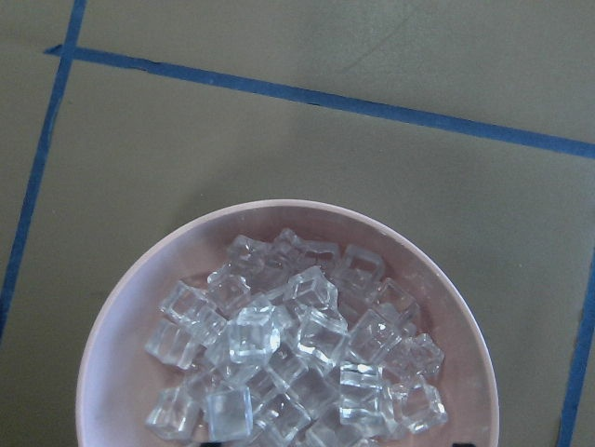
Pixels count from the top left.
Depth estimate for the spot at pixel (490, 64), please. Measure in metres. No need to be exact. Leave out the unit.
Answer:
0.30
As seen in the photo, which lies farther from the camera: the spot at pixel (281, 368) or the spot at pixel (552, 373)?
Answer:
spot at pixel (552, 373)
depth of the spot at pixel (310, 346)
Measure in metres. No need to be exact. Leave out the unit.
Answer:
0.24
